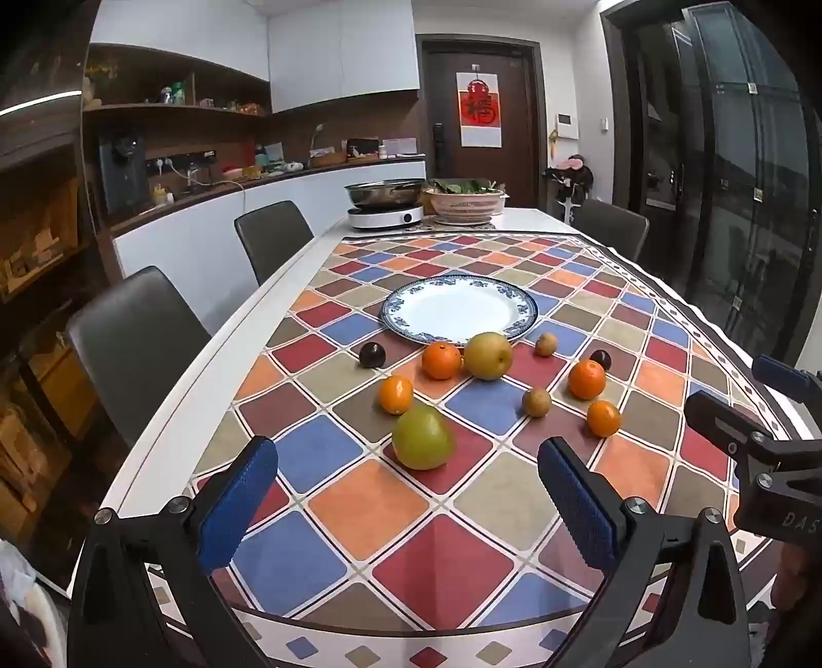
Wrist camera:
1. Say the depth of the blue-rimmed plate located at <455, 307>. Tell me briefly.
Depth: 449 mm.
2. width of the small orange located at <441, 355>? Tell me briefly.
Maybe 40 mm.
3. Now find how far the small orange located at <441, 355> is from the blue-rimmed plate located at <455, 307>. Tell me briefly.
They're about 158 mm apart.
